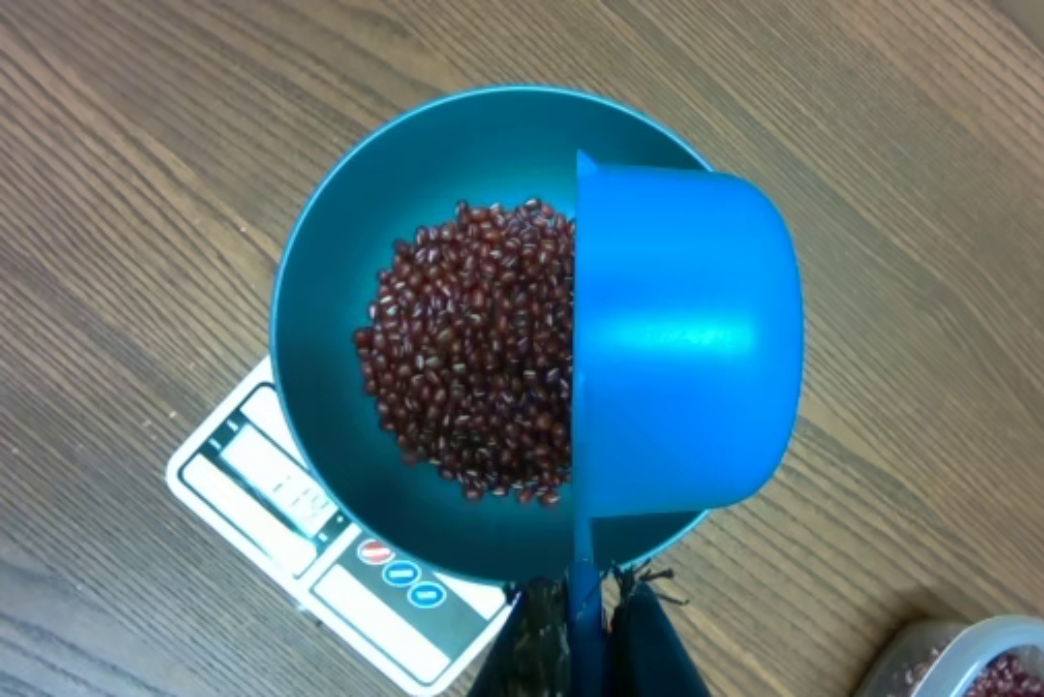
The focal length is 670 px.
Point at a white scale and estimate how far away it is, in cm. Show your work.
Pixel: (418, 619)
Edge pixels: (211, 416), (463, 666)
Size in pixels = sqrt((463 - 211)**2 + (666 - 416)**2) = 355 px
Real size ~ 15.1 cm
Depth = focal length * real size / size in pixels = 670 * 15.1 / 355 = 28.5 cm
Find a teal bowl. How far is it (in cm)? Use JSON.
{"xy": [478, 147], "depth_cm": 24.7}
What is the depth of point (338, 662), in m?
0.298
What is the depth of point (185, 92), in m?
0.301
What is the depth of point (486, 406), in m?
0.264
